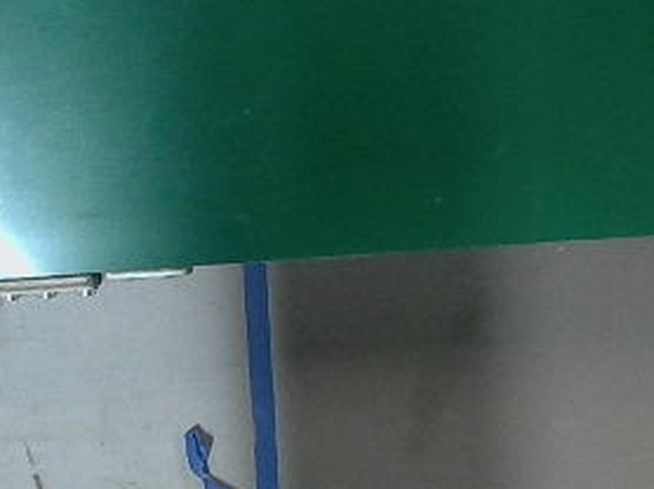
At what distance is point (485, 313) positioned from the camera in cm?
48.3

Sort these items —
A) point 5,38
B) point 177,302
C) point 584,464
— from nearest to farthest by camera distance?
1. point 5,38
2. point 177,302
3. point 584,464

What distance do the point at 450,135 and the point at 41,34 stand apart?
5.88 inches

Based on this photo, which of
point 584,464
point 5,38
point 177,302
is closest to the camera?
point 5,38

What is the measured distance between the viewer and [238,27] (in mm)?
379

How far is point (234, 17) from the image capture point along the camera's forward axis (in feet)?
1.242

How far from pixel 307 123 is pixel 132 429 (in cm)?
17.4

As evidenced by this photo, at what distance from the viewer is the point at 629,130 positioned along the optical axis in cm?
39.8

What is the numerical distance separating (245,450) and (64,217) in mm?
154

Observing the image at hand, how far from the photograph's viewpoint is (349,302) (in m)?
0.476

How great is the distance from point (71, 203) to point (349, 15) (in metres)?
0.119

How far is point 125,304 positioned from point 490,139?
175 millimetres

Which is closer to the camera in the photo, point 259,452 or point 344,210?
point 344,210

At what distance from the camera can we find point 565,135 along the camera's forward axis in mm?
396

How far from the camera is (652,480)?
50.4cm

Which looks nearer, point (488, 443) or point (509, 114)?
point (509, 114)

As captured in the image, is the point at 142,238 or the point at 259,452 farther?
the point at 259,452

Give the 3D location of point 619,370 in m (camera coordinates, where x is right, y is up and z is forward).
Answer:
(0.128, -0.055, 0.493)

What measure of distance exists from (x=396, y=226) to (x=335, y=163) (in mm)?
32

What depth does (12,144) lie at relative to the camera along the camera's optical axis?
1.247ft

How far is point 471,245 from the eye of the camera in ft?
1.312

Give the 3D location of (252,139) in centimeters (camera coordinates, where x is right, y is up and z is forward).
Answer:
(-2.7, 3.7, 38.7)

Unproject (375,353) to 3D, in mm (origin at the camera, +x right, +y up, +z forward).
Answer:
(21, -48, 482)
